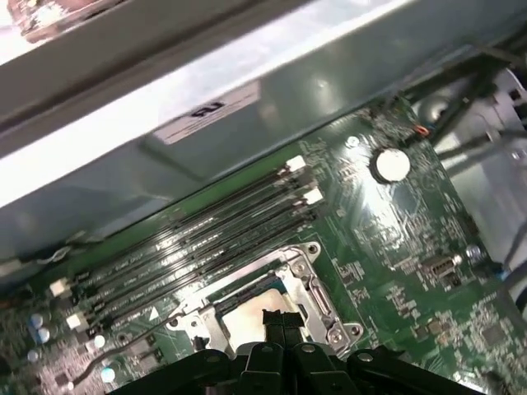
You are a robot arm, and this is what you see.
Do you know how wide the round coin battery at (390,164) is?
=> Probably around 2.4 centimetres.
What distance is the white label at (206,115) from the camera at?
=> The depth is 8.9 centimetres.
Guess how far the round coin battery at (390,164) is from the lens.
=> I'd estimate 19.7 centimetres.
